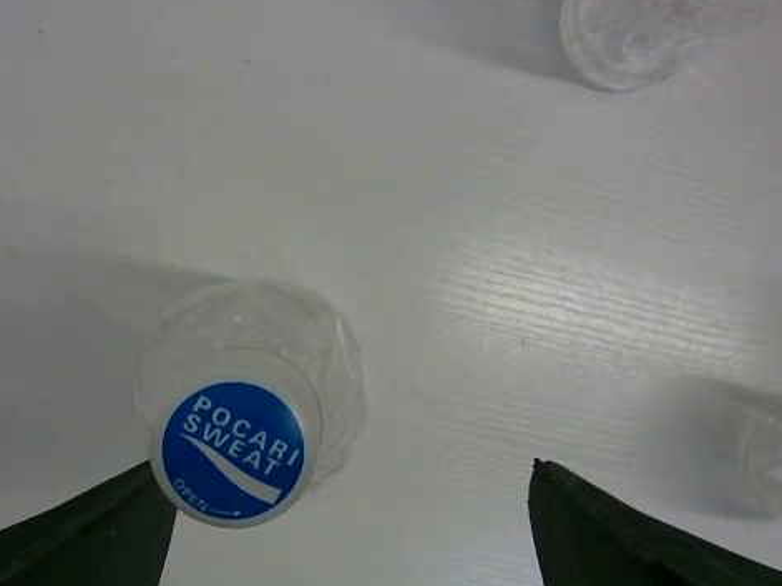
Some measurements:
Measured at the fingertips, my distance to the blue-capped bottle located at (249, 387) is 42 mm.
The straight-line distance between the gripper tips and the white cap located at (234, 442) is 39 mm.
